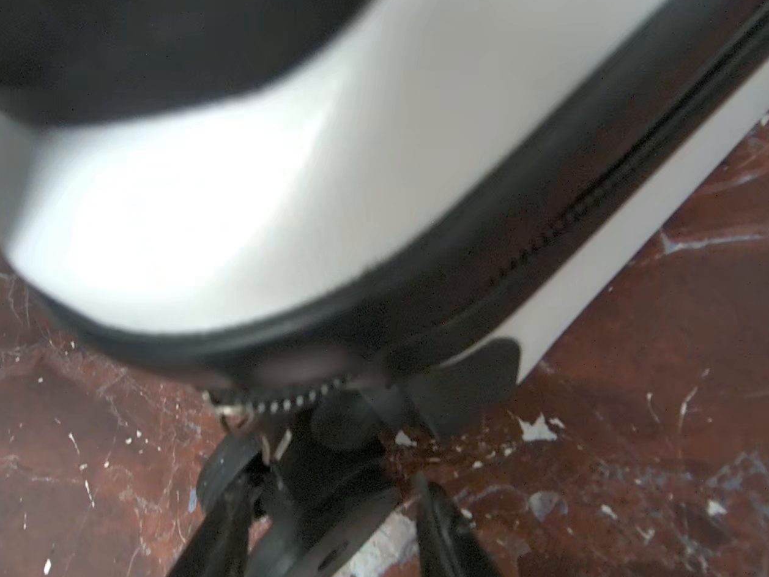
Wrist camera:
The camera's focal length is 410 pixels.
Sideways move to line up with the caster wheel seen at x=311, y=543, please. (in inches)

left by 0.1

How much reach is still needed along the approach axis to get level with the caster wheel seen at x=311, y=543, in inches?

0.3

up or down, tool frame, gripper line to the caster wheel seen at x=311, y=543, how far
(in inches)

down by 1.1

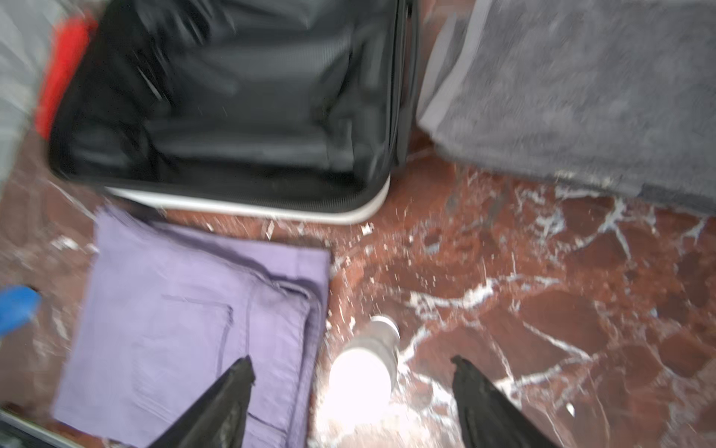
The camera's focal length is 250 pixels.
Sideways move to line up with the grey towel seen at x=575, y=92, please. (in inches)

right by 8.9

How much reach is still needed along the approach axis to get level with the grey towel seen at x=575, y=92, in inches?

8.4

up or down, tool frame, gripper line to the luggage seen at x=232, y=106, how far
(in inches)

up by 2.7

